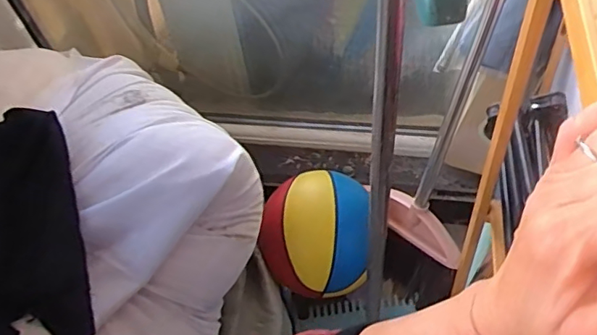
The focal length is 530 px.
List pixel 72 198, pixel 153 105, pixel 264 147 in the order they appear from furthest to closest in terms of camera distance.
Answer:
pixel 264 147, pixel 153 105, pixel 72 198

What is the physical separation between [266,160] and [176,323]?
17.70 inches

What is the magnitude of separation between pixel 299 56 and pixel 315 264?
50.3 centimetres

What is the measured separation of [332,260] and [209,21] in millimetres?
555

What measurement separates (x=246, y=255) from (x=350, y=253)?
0.162 meters

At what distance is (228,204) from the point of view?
0.664 m

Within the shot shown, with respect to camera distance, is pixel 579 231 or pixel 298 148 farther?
pixel 298 148

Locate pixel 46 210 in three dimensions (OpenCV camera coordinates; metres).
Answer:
(-0.257, 0.045, 0.566)

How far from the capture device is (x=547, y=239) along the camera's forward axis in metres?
0.189

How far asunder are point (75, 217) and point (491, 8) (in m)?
0.523

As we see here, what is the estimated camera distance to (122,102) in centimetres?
70.2

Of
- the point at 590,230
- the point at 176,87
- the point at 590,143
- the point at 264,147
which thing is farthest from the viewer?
the point at 176,87

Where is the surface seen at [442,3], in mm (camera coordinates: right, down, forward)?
(72, -82, 262)

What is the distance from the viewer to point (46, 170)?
1.896 feet

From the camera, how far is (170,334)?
0.627 meters

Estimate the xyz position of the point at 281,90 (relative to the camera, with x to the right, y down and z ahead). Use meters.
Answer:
(-0.034, -0.160, 1.113)

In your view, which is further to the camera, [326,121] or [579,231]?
[326,121]

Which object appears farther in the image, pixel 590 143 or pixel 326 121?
pixel 326 121

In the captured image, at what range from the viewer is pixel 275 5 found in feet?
3.416

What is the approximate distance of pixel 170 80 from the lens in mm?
1256

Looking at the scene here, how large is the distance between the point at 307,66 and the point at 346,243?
18.01 inches

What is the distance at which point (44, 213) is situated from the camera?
1.856ft

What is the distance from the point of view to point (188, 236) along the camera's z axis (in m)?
0.639
